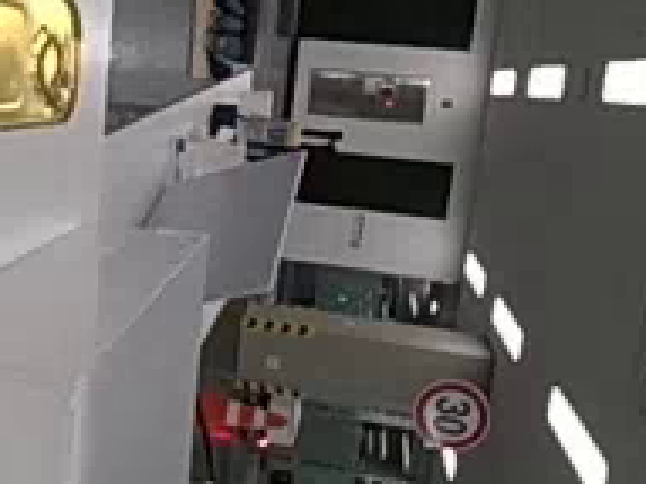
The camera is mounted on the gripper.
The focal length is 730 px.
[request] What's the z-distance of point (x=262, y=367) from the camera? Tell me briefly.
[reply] From the lens, point (x=262, y=367) is about 851 cm away.
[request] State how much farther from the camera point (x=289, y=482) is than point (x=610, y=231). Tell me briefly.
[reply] Measured from the camera, point (x=289, y=482) sits behind point (x=610, y=231) by 578 cm.
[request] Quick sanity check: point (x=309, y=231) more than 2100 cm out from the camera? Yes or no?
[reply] no
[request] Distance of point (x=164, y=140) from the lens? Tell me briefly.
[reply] Point (x=164, y=140) sits 115 cm from the camera.
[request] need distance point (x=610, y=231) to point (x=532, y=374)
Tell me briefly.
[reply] The Euclidean distance from point (x=610, y=231) to point (x=532, y=374) measures 187 cm.
